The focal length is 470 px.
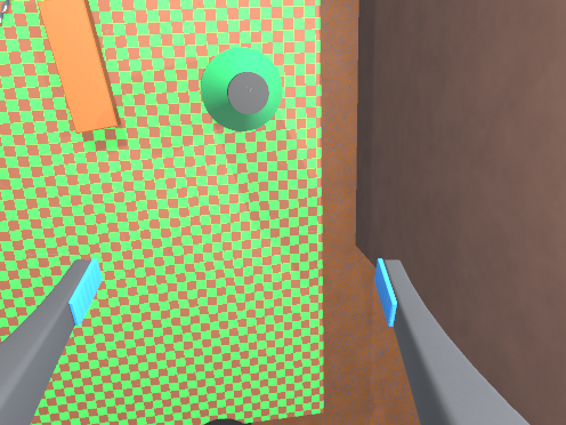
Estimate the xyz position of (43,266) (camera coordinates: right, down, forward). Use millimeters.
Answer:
(-280, 63, 545)

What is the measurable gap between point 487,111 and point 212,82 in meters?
0.446

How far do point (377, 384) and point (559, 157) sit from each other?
43.84 inches

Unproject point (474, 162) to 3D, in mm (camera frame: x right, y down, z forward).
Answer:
(283, -74, 706)

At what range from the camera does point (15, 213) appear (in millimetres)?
522

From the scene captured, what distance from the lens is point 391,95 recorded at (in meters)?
0.990

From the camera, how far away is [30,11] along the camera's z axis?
470mm

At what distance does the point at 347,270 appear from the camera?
1.345 metres

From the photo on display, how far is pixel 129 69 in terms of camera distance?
1.642 ft

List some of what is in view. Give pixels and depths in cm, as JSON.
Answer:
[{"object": "bottle", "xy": [241, 89], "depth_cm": 34.1}, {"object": "block", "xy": [80, 62], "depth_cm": 46.7}]

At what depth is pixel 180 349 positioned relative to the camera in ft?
1.983

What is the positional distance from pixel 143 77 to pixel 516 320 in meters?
0.560

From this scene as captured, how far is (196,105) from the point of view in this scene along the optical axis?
0.523m

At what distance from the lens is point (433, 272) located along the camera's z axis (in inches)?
34.12

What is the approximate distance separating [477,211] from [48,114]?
0.588 metres
